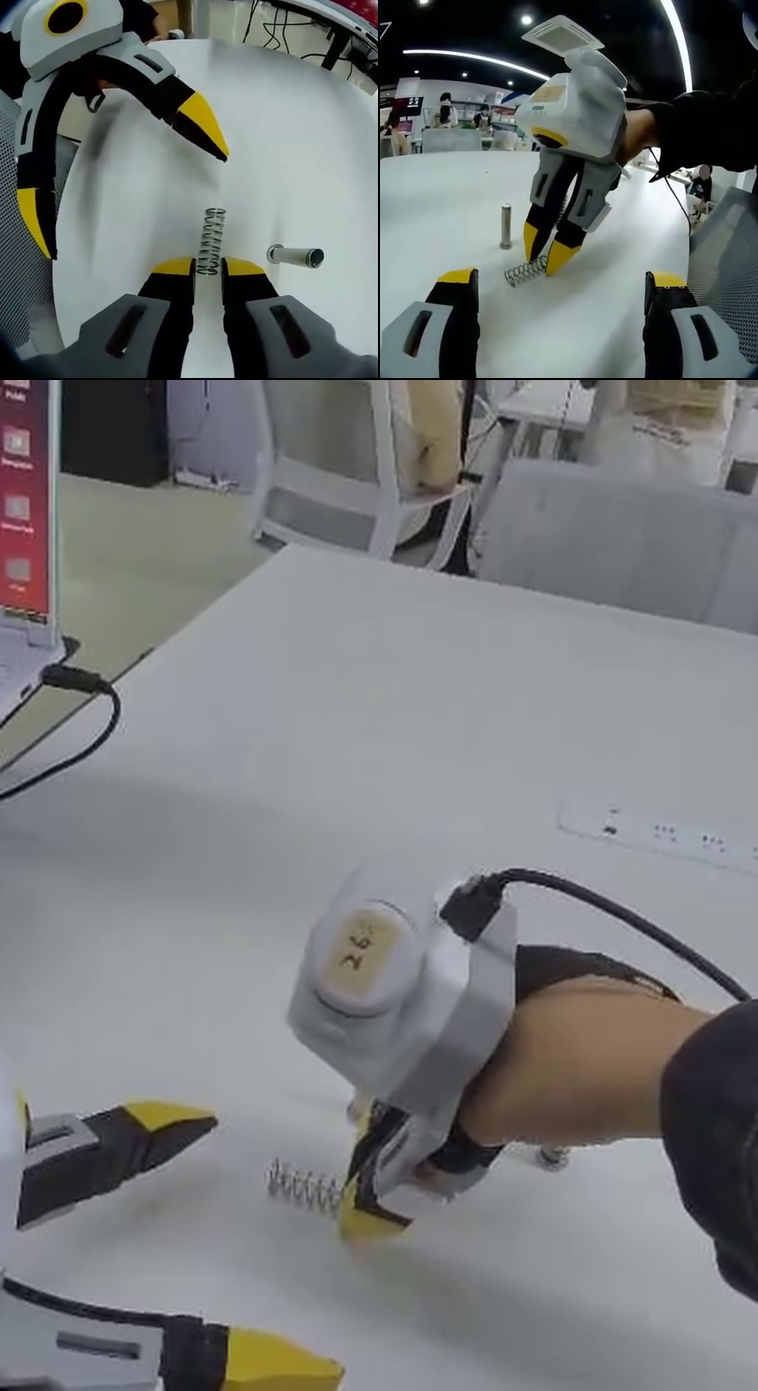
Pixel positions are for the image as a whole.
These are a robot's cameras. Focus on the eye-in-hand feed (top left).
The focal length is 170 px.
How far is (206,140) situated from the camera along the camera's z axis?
10.3 cm

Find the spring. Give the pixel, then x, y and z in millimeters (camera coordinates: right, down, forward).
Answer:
(212, 237), at (17, 37, 123)

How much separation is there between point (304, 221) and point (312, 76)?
0.279 meters

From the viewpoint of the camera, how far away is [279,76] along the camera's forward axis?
18.4cm

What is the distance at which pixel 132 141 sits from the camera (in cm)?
16.1

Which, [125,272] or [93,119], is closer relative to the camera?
[125,272]

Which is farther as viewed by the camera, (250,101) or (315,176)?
(250,101)

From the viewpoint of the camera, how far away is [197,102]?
0.313 feet

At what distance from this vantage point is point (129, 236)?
0.132 metres

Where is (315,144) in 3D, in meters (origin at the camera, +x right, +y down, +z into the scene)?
(0.143, -0.051, 0.144)

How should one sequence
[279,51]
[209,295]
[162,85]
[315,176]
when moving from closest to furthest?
[162,85], [209,295], [315,176], [279,51]

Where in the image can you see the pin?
(296,255)

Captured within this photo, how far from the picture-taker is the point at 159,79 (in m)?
0.091

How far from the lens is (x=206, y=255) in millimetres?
120

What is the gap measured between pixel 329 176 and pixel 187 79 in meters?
0.213

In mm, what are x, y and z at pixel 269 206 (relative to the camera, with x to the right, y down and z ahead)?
(69, 15, 130)

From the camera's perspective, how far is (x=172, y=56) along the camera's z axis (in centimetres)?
21.4

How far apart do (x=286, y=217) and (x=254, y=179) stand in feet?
0.146

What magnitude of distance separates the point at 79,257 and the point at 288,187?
0.213 m
